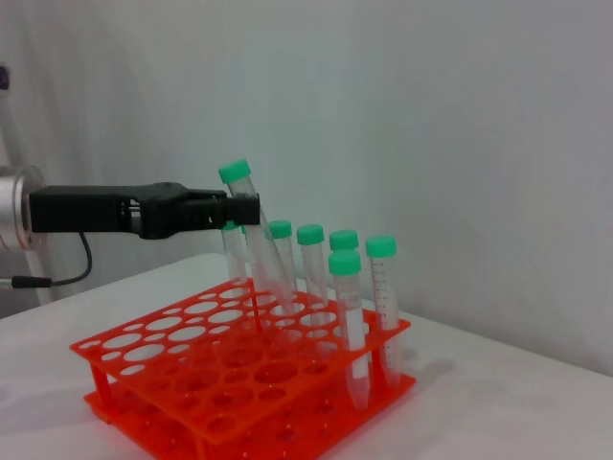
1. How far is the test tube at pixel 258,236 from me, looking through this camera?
That's 0.466 m.
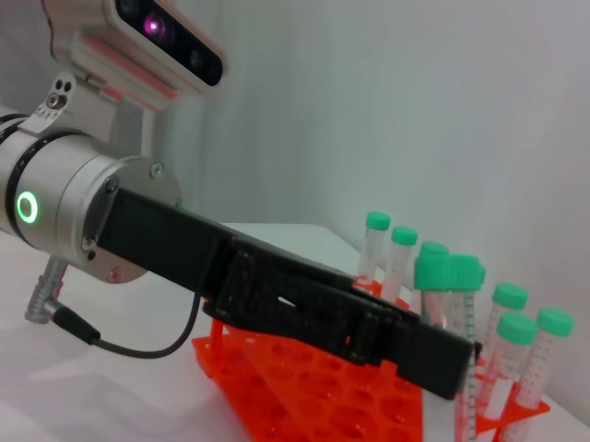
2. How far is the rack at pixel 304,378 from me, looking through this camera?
That's 0.354 m.
